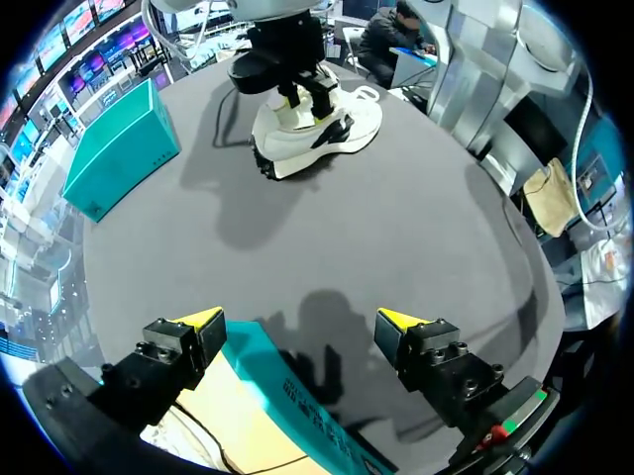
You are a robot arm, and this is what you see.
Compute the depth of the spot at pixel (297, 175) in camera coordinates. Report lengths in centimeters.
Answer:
35.6 cm
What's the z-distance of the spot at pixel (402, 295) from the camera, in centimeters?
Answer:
27.5 cm
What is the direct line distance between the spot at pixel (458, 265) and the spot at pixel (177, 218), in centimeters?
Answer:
49.8 cm
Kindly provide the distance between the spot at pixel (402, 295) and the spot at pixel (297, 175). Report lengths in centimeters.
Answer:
26.0 cm
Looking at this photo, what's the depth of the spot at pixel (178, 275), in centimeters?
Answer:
28.3 cm
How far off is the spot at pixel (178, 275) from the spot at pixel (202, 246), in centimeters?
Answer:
6.3 cm
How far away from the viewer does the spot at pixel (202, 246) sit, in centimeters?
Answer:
30.3 cm
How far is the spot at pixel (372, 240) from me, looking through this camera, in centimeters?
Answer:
30.8 cm
